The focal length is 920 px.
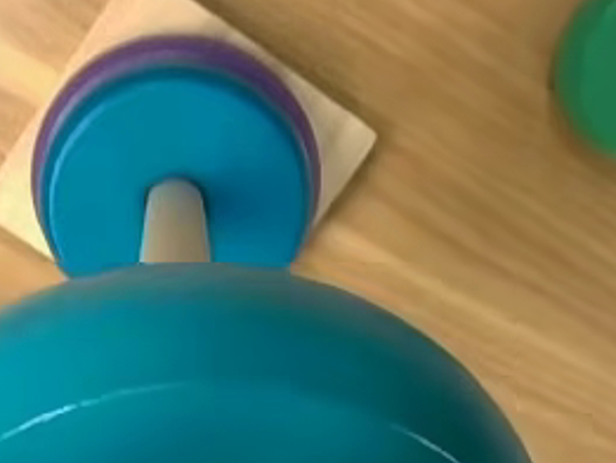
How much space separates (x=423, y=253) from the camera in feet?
0.978

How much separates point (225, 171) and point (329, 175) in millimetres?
57

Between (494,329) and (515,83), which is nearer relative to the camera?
(515,83)

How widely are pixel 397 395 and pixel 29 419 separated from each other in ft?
0.097

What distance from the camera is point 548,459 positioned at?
0.327 meters

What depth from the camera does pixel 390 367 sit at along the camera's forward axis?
78mm

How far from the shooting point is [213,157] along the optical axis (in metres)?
0.217

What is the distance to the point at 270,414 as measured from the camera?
71 millimetres

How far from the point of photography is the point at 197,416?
0.070 meters

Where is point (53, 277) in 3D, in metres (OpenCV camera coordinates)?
(-0.080, 0.015, 0.282)

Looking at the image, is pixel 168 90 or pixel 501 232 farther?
pixel 501 232

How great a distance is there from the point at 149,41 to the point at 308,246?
0.090m

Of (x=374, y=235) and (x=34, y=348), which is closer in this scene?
(x=34, y=348)

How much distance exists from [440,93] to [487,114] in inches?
0.65

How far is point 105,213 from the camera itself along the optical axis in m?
0.217

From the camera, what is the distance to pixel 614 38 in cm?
26.5

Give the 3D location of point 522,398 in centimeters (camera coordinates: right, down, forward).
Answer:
(7.1, 5.6, 31.8)
